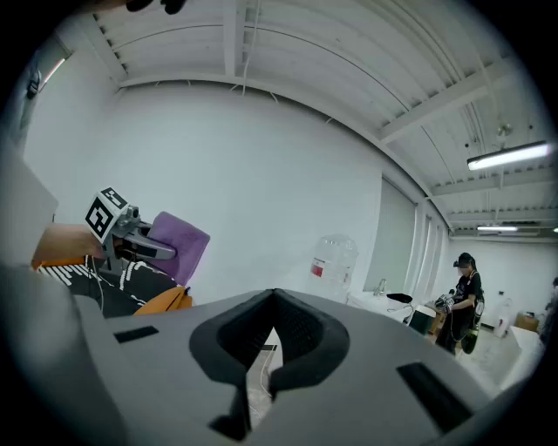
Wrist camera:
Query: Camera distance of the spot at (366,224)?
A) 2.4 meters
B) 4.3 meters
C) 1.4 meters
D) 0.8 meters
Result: C)
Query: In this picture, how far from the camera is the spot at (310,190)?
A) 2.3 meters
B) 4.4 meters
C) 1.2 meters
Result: C)
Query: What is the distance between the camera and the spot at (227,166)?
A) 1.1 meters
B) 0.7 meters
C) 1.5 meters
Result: A)
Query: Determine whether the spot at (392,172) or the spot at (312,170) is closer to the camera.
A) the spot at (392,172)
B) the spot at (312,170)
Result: B)
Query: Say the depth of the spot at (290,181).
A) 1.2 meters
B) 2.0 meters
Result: A)
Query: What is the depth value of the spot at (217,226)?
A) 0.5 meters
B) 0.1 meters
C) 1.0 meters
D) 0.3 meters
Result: C)
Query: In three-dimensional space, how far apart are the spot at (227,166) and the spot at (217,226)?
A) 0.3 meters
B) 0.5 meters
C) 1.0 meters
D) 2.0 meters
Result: B)
